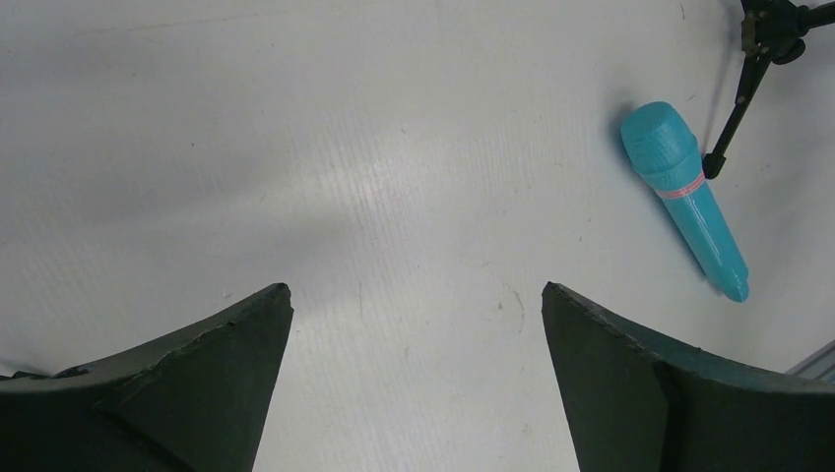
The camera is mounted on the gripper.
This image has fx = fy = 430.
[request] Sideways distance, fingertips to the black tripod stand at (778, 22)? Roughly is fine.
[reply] 28 cm to the right or so.
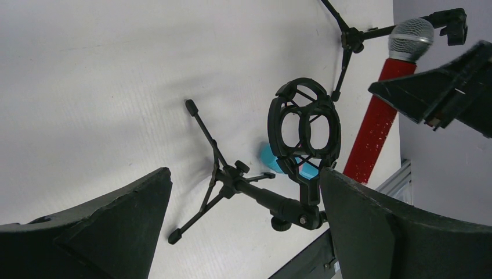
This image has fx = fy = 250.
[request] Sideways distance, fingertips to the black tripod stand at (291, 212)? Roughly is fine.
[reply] 4 cm to the right or so.
